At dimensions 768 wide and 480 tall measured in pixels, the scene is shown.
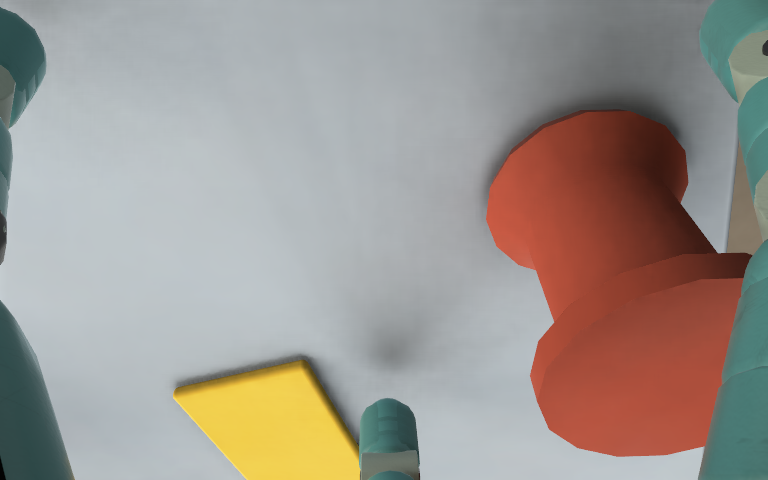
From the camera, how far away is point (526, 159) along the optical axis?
13.7 cm

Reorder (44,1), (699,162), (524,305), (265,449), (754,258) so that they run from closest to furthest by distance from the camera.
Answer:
(754,258), (44,1), (699,162), (524,305), (265,449)

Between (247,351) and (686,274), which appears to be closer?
(686,274)

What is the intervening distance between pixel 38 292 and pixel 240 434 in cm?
8.6

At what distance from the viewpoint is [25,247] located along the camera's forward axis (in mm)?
159

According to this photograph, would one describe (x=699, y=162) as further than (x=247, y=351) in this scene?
No

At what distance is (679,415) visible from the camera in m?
0.111

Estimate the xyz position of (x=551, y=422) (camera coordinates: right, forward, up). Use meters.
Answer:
(0.033, 0.111, -0.036)

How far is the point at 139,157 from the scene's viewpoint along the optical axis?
142mm

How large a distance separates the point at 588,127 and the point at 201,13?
0.293ft

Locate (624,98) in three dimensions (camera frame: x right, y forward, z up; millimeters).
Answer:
(57, 136, 34)

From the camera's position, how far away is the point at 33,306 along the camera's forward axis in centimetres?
17.3

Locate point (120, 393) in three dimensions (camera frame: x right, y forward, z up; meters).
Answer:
(-0.093, 0.201, -0.054)

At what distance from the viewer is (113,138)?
138mm

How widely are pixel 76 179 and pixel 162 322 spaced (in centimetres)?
5.4

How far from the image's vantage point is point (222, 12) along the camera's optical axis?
12.1 cm

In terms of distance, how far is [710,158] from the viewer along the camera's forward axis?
147mm

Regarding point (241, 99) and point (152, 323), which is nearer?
point (241, 99)

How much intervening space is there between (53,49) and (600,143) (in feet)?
0.406

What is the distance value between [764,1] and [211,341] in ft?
0.549

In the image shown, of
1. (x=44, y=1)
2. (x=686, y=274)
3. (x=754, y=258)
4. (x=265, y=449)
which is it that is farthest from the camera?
(x=265, y=449)

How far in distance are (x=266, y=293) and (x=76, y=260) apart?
54 millimetres

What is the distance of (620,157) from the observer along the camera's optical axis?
13.0 cm
